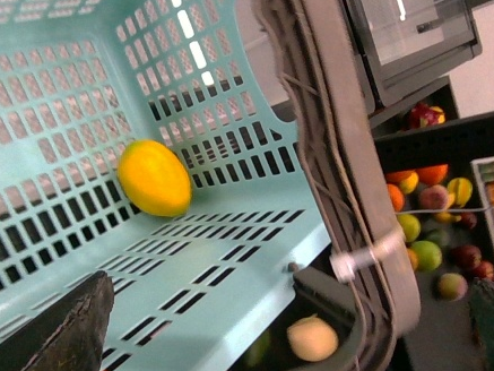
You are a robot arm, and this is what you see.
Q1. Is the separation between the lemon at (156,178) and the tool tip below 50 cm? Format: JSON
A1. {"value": true}

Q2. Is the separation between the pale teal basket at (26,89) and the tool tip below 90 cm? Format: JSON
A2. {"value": true}

